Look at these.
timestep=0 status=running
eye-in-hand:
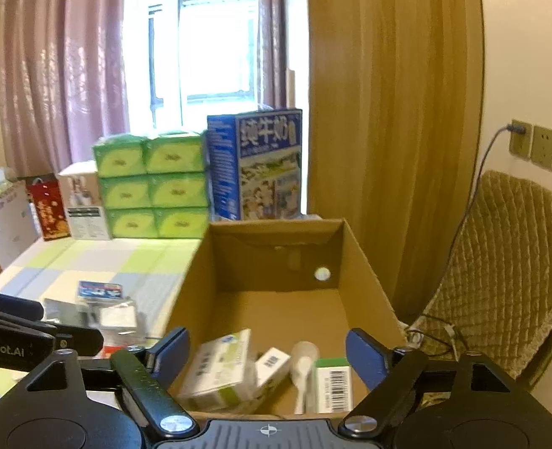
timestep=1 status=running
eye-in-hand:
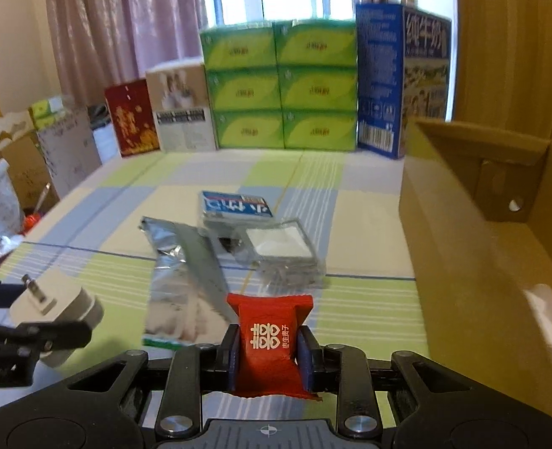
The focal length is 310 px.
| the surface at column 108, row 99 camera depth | 21.6 inches |
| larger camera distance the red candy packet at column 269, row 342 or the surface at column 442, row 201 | the surface at column 442, row 201 |
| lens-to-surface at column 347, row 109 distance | 20.0 inches |
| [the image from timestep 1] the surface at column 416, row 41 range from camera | 16.9 inches |
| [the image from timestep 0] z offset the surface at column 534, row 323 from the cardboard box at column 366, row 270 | 3.0 inches |
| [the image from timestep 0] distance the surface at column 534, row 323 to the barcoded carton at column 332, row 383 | 20.3 inches |
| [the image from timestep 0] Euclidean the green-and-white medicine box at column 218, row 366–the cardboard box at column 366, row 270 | 7.9 inches |
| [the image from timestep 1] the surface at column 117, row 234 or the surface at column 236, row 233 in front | the surface at column 236, row 233 |
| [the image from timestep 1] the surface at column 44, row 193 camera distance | 37.4 inches |
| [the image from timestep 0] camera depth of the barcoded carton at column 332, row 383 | 8.5 inches |
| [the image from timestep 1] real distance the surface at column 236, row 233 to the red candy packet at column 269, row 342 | 8.3 inches |
